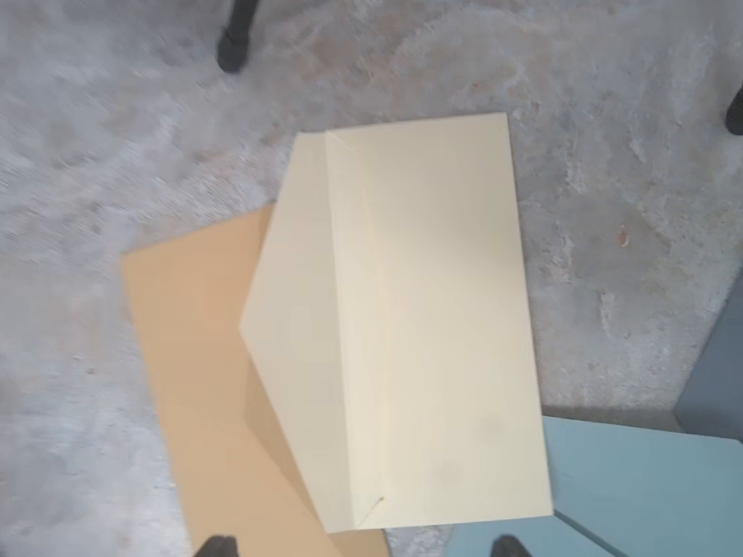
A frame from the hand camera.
Q: An instruction says 'move ___ from the cream envelope at (385, 316) to reach the brown envelope at (244, 498)' in the camera's view. Which word would make it wrong, right or left?
A: right
Q: Which way does the brown envelope at (244, 498) slide in the picture if it's pulled toward the cream envelope at (385, 316), left or right?
A: right
